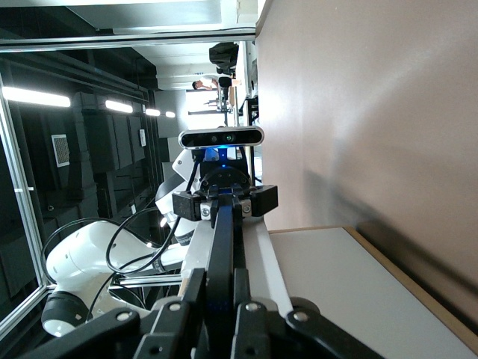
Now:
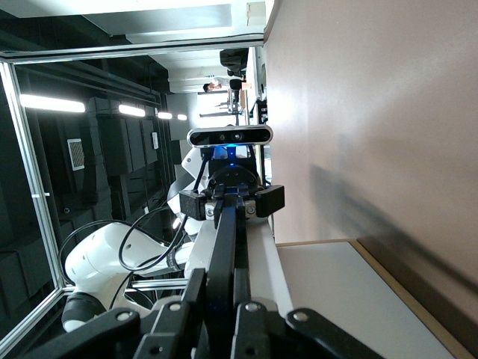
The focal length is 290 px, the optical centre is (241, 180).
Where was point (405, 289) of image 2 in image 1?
[404, 276]
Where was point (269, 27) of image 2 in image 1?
[261, 20]
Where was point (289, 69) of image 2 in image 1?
[282, 63]
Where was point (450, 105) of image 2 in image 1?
[455, 88]
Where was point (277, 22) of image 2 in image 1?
[270, 16]
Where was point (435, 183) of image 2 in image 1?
[438, 168]
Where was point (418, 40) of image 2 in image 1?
[422, 24]
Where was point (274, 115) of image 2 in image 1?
[265, 111]
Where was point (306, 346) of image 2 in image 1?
on the gripper
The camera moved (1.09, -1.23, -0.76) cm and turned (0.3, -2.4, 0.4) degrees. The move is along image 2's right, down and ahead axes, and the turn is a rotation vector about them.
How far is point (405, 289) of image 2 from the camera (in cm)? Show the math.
Same point in image 1: (404, 276)
Lens distortion: small
Without the rotation = (404, 276) rotated by (-0.3, 2.4, -0.4) degrees = (421, 279)
Shift in x = 421 − 405 = 16 px
Pixels from centre = 421 − 241 = 180 px
Depth = (focal length × move right − pixels from centre × move ahead) / shift = (290 × 1.09 − 180 × (-0.76)) / 16 = (316.1 − (-136.8)) / 16 = 452.9 / 16 = 28.3 cm
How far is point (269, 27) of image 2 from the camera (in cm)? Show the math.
Same point in image 1: (261, 20)
Lens distortion: small
Without the rotation = (261, 20) rotated by (-0.3, 2.4, -0.4) degrees = (272, 21)
Shift in y = 21 − 27 = -6 px, too small to triangulate
Depth ≈ 111.0 cm
